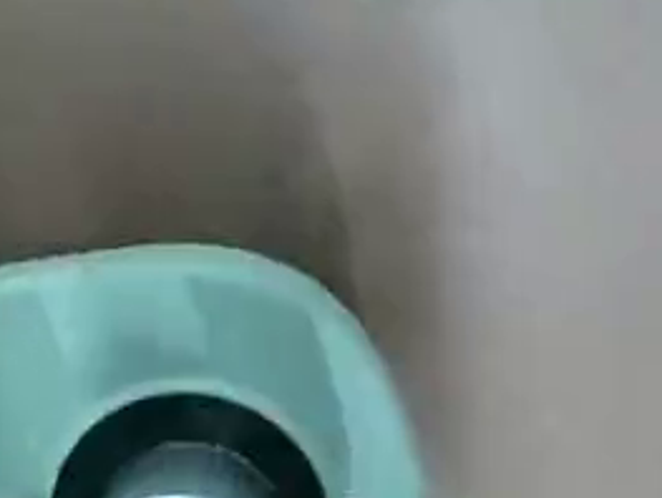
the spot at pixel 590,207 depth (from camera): 22.4 centimetres
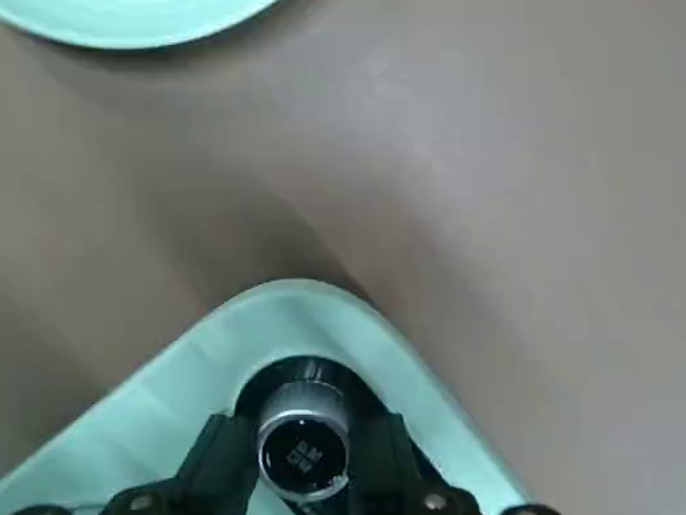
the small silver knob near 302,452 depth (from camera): 15.3 centimetres
